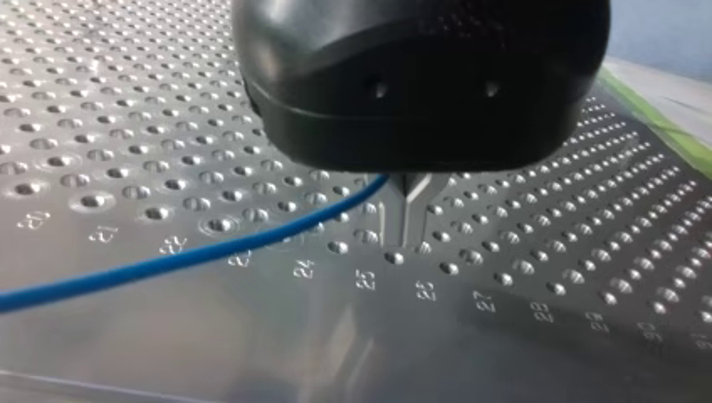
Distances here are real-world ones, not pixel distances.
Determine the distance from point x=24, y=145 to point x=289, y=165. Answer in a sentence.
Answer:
Going straight from point x=24, y=145 to point x=289, y=165 covers 96 millimetres.
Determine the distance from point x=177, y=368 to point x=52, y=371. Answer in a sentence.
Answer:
Going straight from point x=177, y=368 to point x=52, y=371 covers 25 millimetres.
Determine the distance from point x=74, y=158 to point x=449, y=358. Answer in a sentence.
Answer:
Going straight from point x=74, y=158 to point x=449, y=358 covers 146 millimetres.
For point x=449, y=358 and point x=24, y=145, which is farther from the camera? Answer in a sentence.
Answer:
Depth comparison of point x=449, y=358 and point x=24, y=145: the farther is point x=24, y=145.
